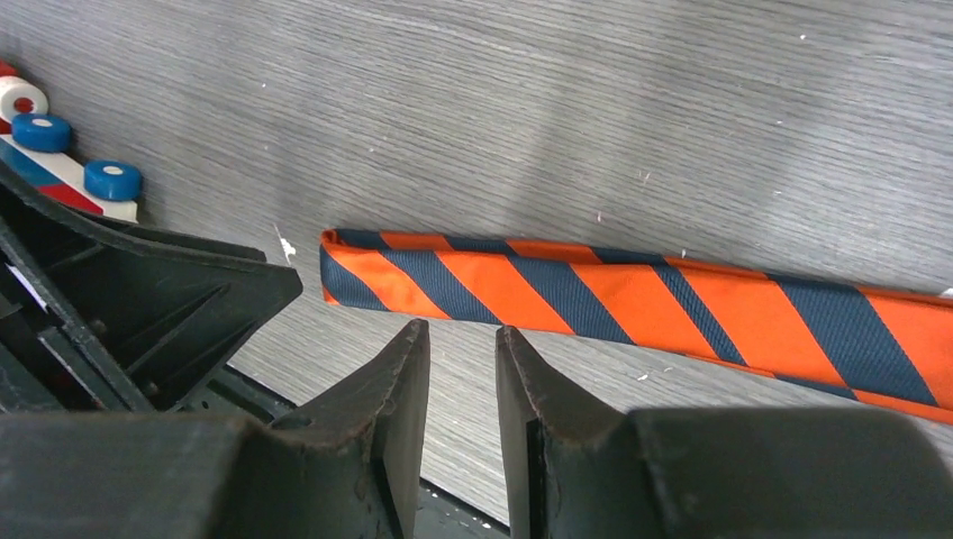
Straight-line range from the fingertips to the orange-and-navy striped fabric necktie: 13.2 cm.
